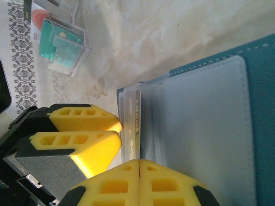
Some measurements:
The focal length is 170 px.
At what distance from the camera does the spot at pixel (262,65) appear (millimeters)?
Approximately 67 mm.
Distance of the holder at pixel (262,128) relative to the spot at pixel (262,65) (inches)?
Approximately 1.0 in.
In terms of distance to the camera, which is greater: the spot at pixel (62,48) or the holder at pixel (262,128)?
The spot at pixel (62,48).
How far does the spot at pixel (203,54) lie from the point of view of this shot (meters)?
Approximately 0.099 m.
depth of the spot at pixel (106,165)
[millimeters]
Approximately 128 mm.
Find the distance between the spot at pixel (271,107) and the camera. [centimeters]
Approximately 6.5 cm.
